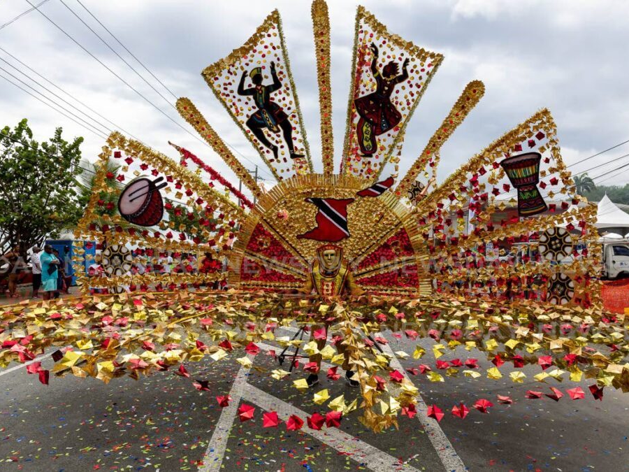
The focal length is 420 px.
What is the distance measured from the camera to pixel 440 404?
153 inches

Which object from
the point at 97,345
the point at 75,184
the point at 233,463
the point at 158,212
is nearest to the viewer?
the point at 97,345

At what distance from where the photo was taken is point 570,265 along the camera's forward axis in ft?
10.4

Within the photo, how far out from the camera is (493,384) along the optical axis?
445 centimetres

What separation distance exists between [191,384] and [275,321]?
247 centimetres

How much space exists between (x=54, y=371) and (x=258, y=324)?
1.07 metres

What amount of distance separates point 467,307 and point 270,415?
1.46 meters

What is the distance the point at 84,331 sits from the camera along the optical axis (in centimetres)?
228

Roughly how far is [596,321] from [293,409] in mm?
2510

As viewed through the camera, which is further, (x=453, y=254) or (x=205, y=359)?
(x=205, y=359)

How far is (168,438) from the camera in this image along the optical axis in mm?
3195

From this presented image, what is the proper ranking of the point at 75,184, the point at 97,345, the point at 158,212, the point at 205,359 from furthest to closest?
the point at 75,184
the point at 205,359
the point at 158,212
the point at 97,345

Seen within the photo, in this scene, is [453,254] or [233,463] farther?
[453,254]

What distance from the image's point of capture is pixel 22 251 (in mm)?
12876

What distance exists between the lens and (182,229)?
11.1 feet

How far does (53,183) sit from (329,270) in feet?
41.9

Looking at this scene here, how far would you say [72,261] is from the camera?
3.34 meters

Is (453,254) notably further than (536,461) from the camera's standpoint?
Yes

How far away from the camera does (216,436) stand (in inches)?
127

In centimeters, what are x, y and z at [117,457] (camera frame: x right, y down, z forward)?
(-134, 151, 288)

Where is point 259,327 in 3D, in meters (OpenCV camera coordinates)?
(-0.32, 0.53, 2.45)

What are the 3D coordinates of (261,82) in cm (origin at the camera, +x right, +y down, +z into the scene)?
(-47, -138, 377)

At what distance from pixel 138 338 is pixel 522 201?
286 cm
